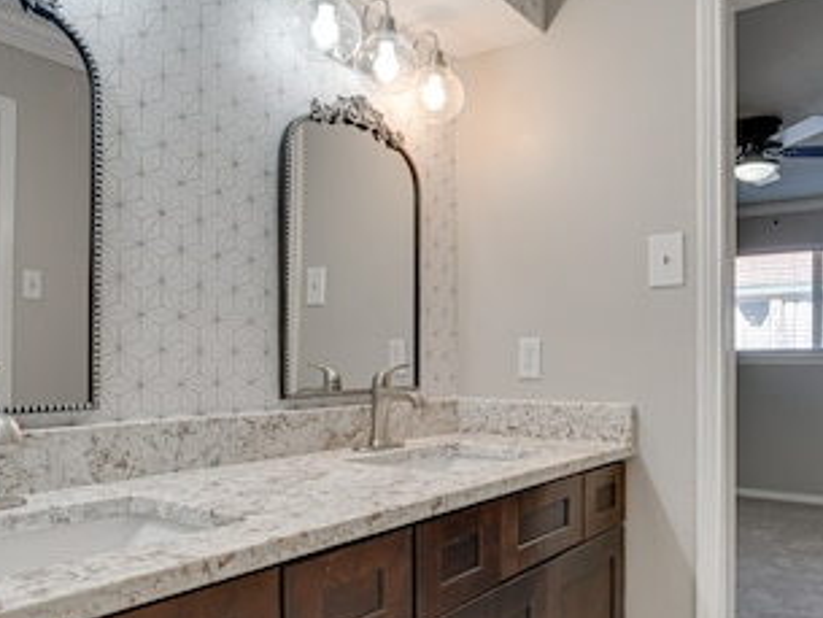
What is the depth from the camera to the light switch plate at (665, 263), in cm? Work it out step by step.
Edges: (665, 232), (666, 288)
Real span across the view: about 14.4 cm
Apparent span = sqrt((666 - 665)^2 + (288 - 232)^2) = 56 px
Focal length: about 730 px
Distance from the camera = focal length * real span / apparent span = 730 * 14.4 / 56 = 187.7 cm
